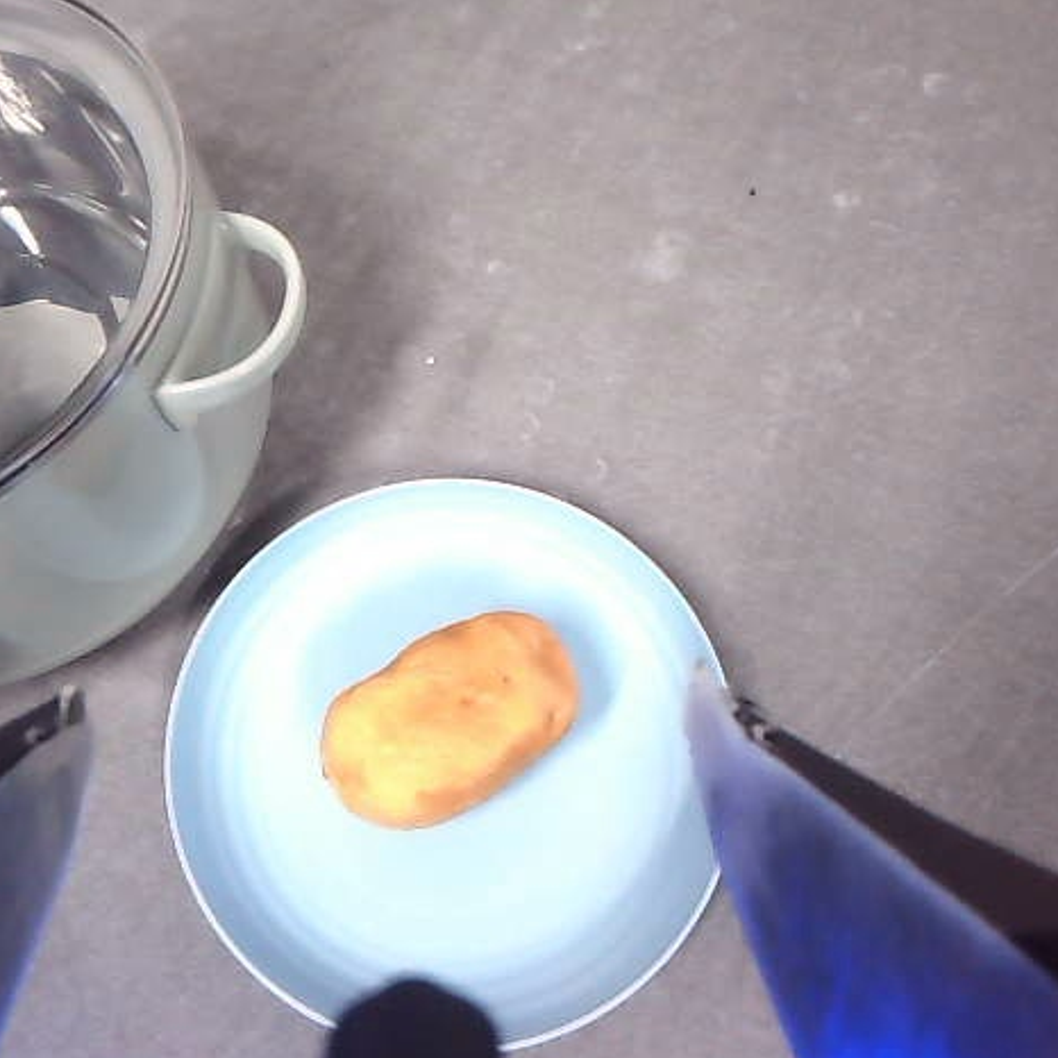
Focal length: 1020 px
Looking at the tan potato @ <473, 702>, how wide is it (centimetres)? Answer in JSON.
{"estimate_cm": 5.4}

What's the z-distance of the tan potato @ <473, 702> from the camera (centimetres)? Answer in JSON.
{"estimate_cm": 33.1}

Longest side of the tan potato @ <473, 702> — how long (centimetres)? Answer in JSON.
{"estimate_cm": 9.0}

